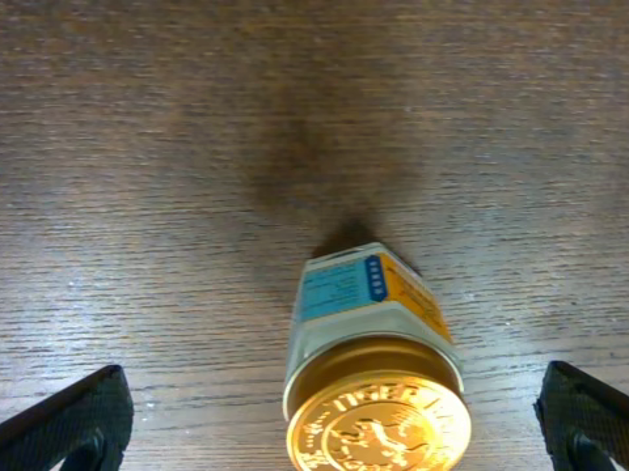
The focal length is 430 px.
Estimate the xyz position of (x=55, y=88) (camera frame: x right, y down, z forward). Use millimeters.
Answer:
(-64, -37, 108)

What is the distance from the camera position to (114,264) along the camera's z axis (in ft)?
0.43

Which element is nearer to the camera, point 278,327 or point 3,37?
point 3,37

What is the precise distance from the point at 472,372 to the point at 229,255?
3.67 inches

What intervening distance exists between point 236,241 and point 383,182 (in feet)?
0.15

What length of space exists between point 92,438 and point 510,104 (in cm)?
12.1

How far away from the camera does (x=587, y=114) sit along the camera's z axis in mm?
107

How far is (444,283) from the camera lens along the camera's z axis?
0.430 feet

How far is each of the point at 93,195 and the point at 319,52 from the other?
0.238 feet

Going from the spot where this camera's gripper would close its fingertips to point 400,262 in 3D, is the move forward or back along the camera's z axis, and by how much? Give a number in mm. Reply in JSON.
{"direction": "forward", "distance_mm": 27}

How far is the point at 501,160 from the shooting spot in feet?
0.37

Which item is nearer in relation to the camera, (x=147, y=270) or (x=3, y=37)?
(x=3, y=37)

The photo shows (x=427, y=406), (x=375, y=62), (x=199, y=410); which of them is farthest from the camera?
(x=199, y=410)

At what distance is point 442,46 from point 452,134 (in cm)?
2.2

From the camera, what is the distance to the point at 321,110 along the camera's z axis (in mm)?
109

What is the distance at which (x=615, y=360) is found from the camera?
0.471 ft

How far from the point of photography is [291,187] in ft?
0.39

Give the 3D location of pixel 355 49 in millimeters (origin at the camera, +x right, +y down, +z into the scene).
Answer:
(10, -45, 102)

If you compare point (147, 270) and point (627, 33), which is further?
point (147, 270)

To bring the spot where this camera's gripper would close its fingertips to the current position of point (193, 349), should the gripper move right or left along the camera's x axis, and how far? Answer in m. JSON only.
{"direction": "left", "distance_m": 0.045}

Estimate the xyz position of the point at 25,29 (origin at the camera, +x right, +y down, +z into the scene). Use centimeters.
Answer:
(-6.7, -4.8, 10.3)

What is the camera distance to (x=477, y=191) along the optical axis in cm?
11.8

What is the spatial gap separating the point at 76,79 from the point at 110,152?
0.062 ft

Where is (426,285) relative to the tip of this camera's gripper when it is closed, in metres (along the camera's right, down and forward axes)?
(0.030, -0.019, 0.033)

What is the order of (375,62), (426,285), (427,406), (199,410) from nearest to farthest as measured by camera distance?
(427,406) < (375,62) < (426,285) < (199,410)

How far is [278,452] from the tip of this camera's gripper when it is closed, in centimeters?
8.9

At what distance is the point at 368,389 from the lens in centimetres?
8.0
